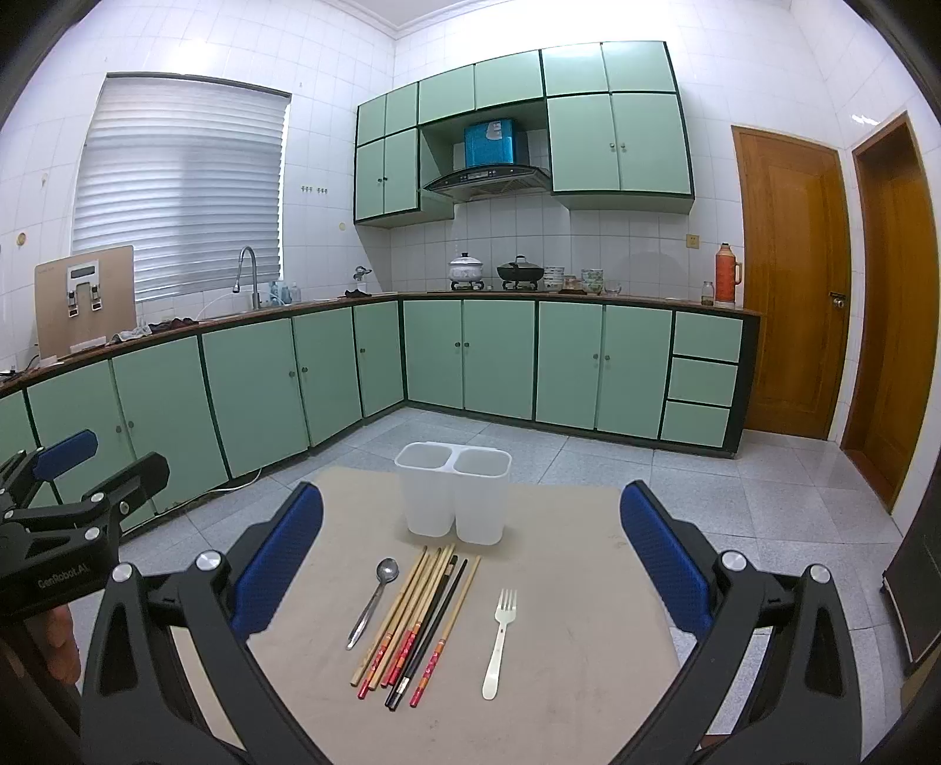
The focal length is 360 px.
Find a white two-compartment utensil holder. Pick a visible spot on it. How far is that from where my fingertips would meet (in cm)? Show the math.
Where the fingertips would meet: pixel (475, 485), depth ≈ 12.9 cm
White two-compartment utensil holder: pixel (459, 484), depth ≈ 44.7 cm
Forward = object depth − fingertip depth = 44.7 − 12.9 = 31.8 cm
Right of the fingertips ≈ -1.8 cm
Down from the fingertips ≈ 8.9 cm
Distance = √(forward² + right² + down²) = √(31.8² + (-1.8)² + 8.9²) = 33.1 cm
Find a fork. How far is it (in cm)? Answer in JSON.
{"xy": [504, 614], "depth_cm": 34.9}
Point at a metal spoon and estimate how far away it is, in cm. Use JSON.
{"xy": [387, 569], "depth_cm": 41.7}
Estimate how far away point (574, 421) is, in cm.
194.6
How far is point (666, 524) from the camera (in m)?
0.09
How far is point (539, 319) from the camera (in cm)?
189.3
